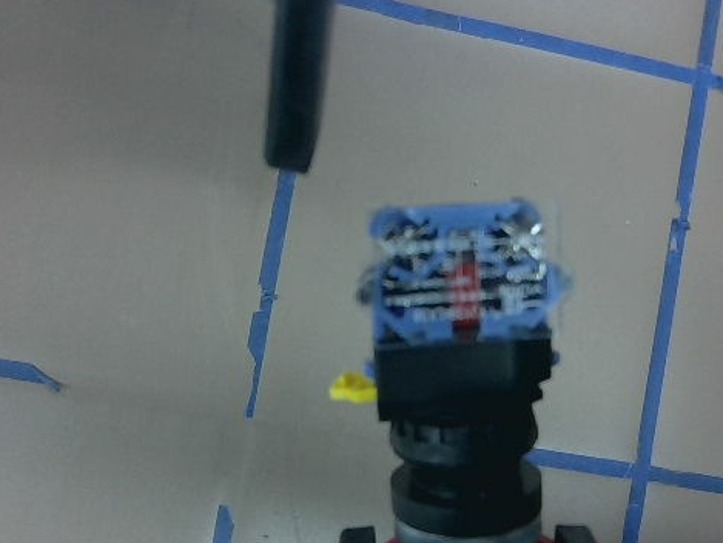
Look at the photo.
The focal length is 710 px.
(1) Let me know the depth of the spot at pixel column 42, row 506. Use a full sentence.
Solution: The spot at pixel column 42, row 506 has a depth from the camera of 39.9 centimeters.
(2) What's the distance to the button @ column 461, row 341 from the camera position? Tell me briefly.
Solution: The button @ column 461, row 341 sits 11.8 centimeters from the camera.
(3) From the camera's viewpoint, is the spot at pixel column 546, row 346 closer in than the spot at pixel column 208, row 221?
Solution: Yep
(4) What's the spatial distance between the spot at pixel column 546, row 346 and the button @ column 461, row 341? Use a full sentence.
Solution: The segment joining the spot at pixel column 546, row 346 and the button @ column 461, row 341 has a length of 1.5 centimeters.
